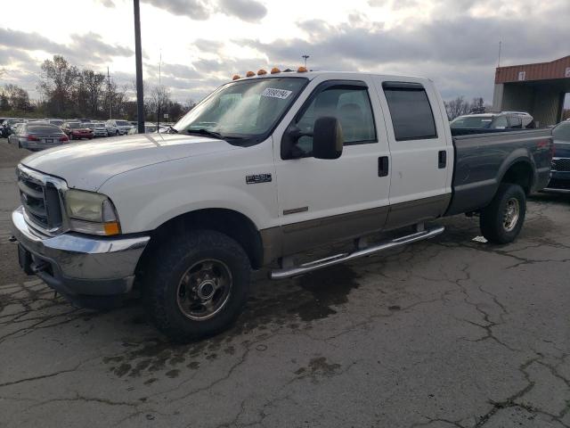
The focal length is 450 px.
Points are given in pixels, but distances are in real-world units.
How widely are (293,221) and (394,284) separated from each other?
61.1 inches

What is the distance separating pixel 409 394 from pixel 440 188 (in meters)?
2.73

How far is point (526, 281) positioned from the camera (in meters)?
4.68

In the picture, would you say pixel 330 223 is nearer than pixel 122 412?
No

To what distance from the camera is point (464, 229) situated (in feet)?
22.9

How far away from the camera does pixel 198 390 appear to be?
2.80m

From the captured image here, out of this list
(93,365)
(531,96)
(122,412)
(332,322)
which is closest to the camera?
(122,412)

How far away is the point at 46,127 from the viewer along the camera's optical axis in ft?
64.7

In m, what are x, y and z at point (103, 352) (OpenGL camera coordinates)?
(-1.32, -1.01, -3.26)

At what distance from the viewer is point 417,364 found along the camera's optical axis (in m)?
3.07

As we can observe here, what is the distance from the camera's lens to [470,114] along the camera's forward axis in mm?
14156

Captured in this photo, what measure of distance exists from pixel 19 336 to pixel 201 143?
207 cm

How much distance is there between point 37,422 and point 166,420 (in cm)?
71

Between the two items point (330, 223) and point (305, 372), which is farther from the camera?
point (330, 223)

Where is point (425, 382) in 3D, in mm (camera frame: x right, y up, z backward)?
(896, -1078, -2854)

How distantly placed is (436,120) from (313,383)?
324cm

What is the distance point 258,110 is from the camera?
12.5 ft

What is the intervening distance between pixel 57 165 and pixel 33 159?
1.91ft

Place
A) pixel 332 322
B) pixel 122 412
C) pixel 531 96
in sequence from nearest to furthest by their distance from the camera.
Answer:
pixel 122 412
pixel 332 322
pixel 531 96

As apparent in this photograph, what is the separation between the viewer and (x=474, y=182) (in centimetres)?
527

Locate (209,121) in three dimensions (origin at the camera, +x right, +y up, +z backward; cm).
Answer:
(-68, 84, -406)

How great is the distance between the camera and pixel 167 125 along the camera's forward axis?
5551mm
